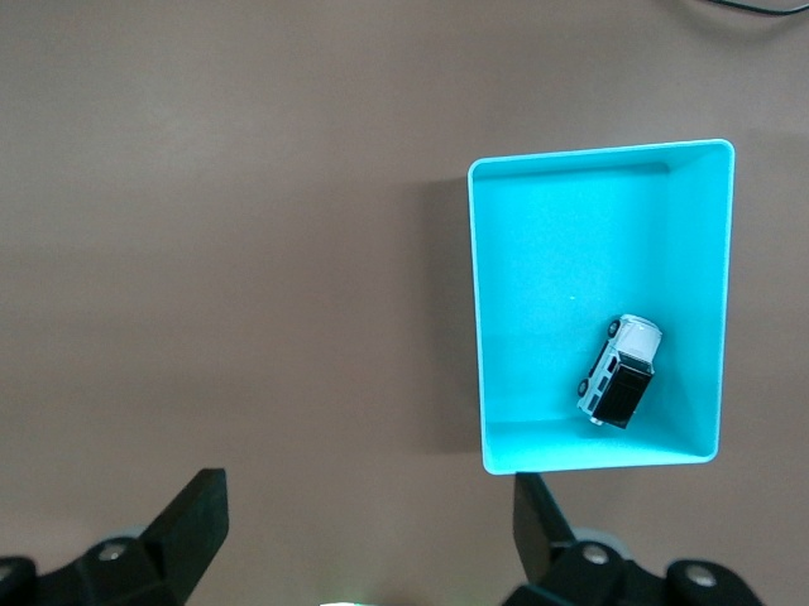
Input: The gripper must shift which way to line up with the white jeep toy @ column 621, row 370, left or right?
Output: Right
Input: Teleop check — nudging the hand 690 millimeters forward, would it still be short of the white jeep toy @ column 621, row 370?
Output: Nope
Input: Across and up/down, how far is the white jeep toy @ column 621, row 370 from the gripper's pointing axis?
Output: Right: 247 millimeters / down: 54 millimeters
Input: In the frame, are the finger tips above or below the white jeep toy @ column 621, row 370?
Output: Below
